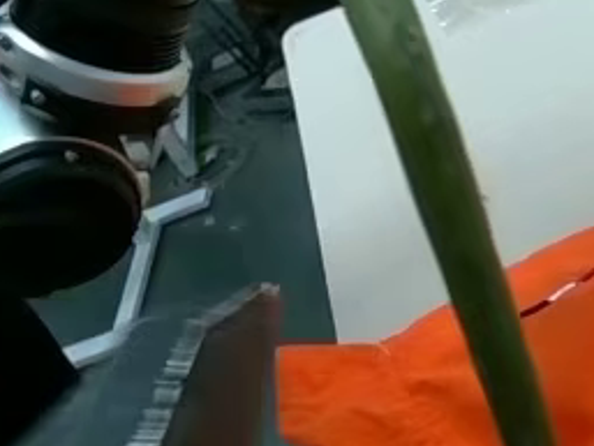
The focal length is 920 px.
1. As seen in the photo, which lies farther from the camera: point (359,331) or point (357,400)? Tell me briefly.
Farther: point (359,331)
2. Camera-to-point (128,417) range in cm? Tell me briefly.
Depth: 7.0 cm.
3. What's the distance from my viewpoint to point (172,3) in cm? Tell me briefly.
Around 31.4 cm.
